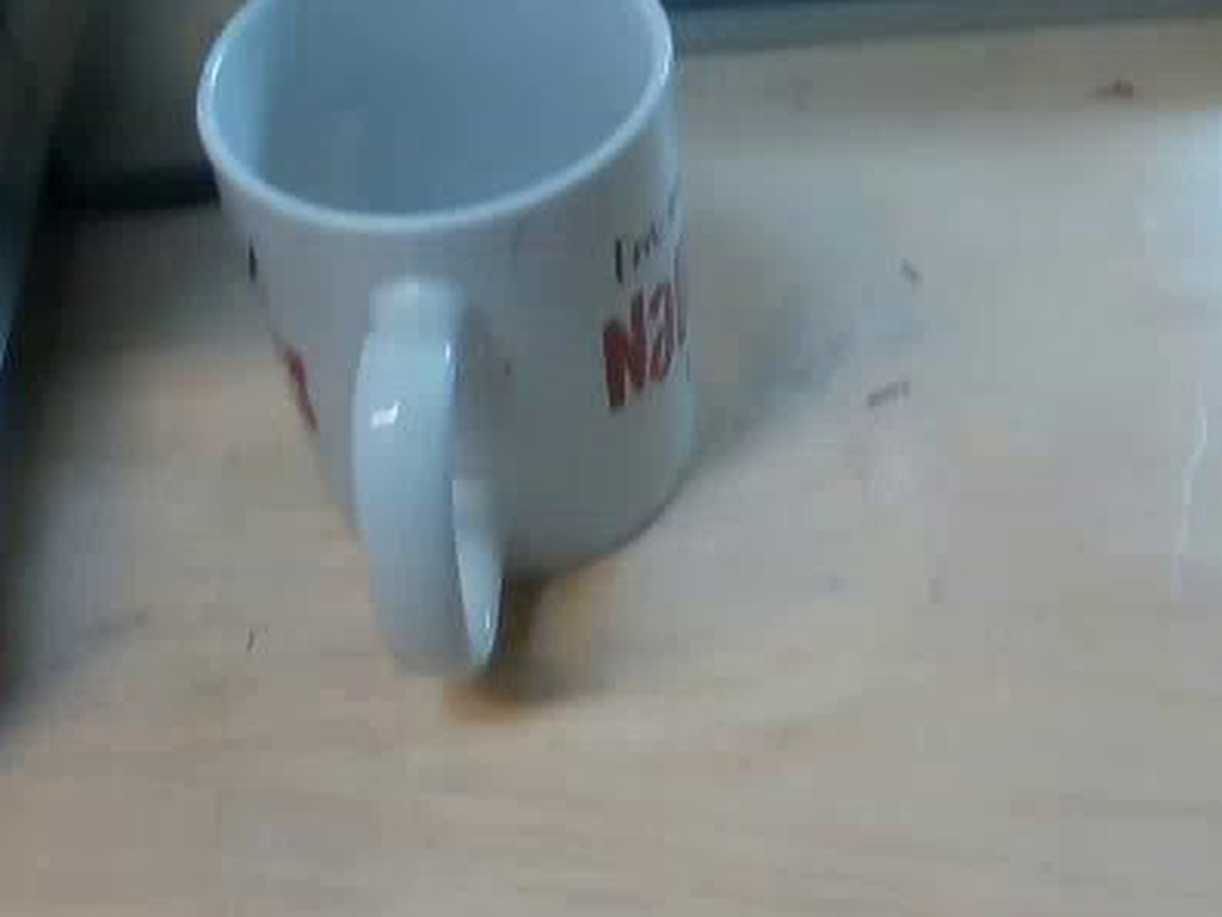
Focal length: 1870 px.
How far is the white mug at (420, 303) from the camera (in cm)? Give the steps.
Physical span ~ 7.5 cm
Edges: (280, 356), (680, 205)
Span in pixels = sqrt((680 - 280)**2 + (356 - 205)**2) = 428 px
Distance from the camera = focal length * physical span / span in pixels = 1870 * 7.5 / 428 = 32.8 cm
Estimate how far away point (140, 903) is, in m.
0.341
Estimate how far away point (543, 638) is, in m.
0.365
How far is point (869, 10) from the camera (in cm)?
44.5
